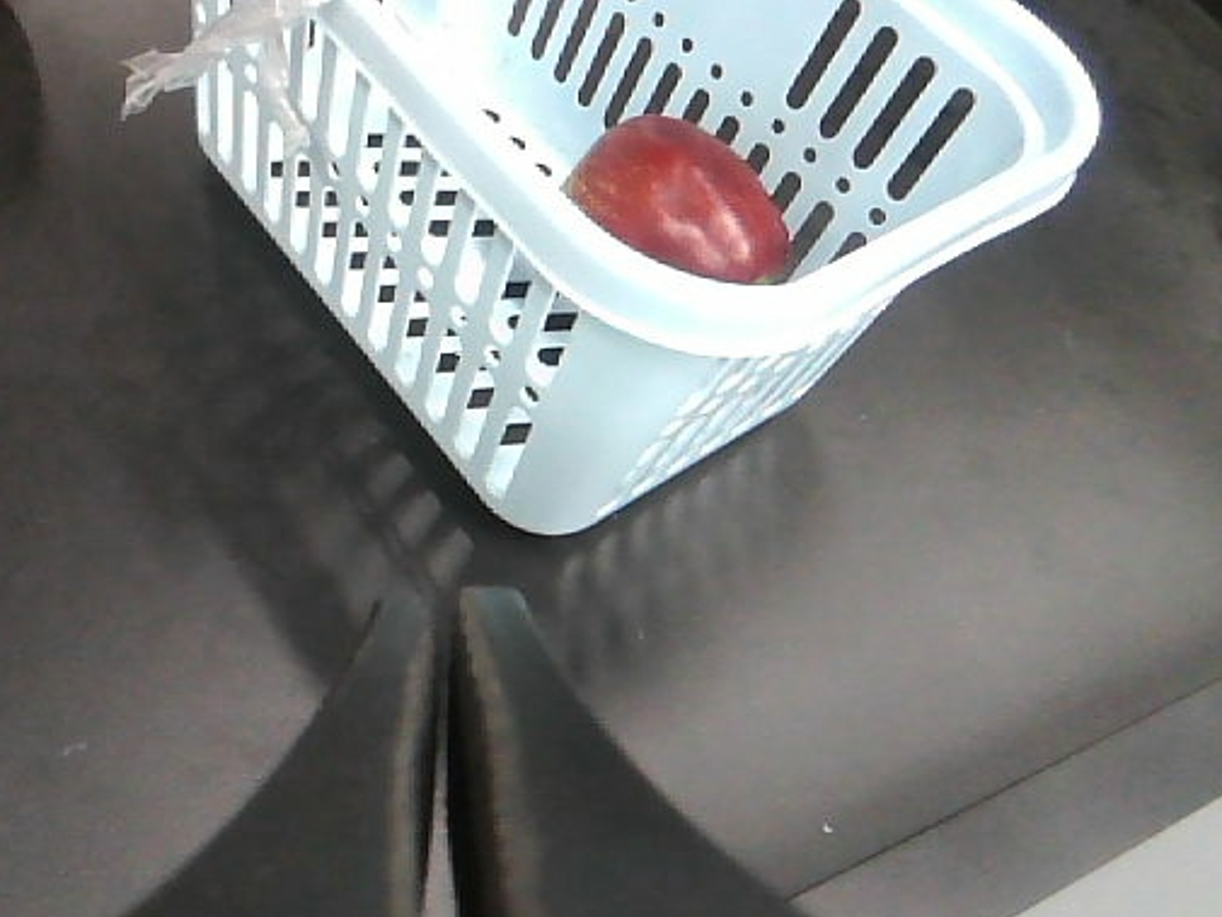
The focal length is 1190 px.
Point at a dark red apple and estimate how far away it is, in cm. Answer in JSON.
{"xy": [659, 182], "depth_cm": 40.2}
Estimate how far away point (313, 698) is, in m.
0.34
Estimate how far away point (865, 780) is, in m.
0.36
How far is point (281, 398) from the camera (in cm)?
40.3
